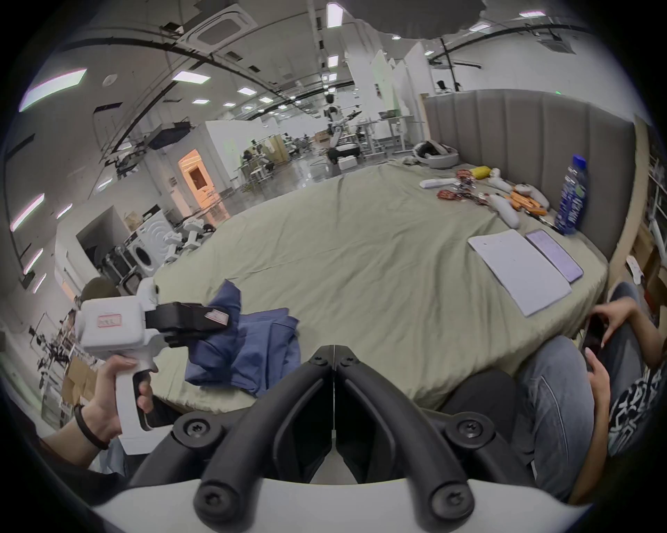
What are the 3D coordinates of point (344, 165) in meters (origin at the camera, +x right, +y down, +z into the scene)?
(0.202, -1.833, 3.251)

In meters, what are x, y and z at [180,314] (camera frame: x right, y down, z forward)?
(-0.199, 0.062, 0.203)

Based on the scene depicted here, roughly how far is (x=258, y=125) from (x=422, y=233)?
7.890 m

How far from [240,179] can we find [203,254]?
6.668 meters

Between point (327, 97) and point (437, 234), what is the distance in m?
4.366

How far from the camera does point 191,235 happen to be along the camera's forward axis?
0.977 metres

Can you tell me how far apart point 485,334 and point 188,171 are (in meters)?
8.624

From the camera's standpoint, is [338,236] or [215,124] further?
[215,124]

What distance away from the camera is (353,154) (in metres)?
3.605

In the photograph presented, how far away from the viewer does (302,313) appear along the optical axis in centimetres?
36.2

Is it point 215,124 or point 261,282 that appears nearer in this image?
point 261,282

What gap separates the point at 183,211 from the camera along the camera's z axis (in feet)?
19.292

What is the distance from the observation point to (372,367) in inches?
9.67

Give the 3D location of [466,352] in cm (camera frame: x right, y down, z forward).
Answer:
(17.8, 11.6, 21.1)

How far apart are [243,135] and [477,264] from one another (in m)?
8.177

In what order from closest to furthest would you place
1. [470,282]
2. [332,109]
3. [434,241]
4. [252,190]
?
[470,282]
[434,241]
[332,109]
[252,190]

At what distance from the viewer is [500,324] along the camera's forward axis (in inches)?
8.46

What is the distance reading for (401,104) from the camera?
2676 mm

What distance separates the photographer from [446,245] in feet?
1.237

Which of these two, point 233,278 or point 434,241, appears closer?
point 434,241

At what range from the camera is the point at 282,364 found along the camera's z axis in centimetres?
26.9

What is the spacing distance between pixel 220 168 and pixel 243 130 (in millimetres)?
1752

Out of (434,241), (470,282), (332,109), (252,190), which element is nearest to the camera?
(470,282)
